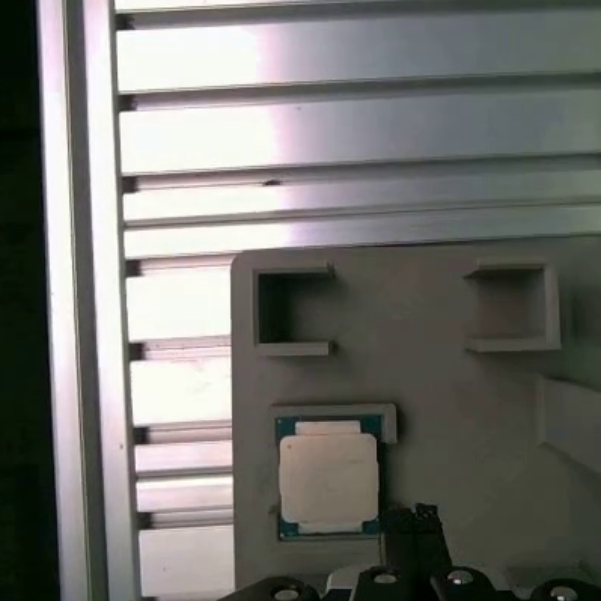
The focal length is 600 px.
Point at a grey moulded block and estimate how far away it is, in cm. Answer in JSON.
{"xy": [518, 298], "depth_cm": 28.0}
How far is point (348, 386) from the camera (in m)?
0.28
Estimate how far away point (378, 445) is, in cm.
26.9
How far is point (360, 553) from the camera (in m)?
0.27
